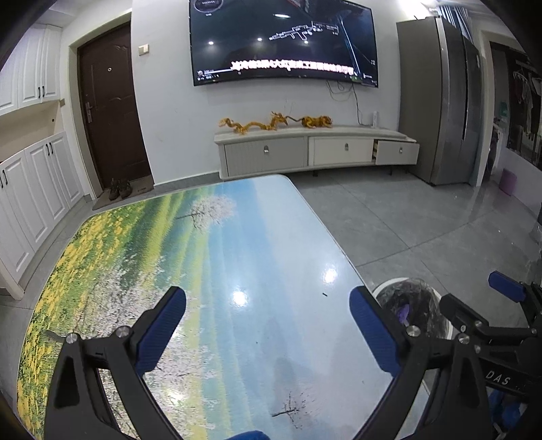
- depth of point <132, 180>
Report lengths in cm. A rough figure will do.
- 201 cm.
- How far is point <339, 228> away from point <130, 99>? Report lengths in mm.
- 2321 mm.
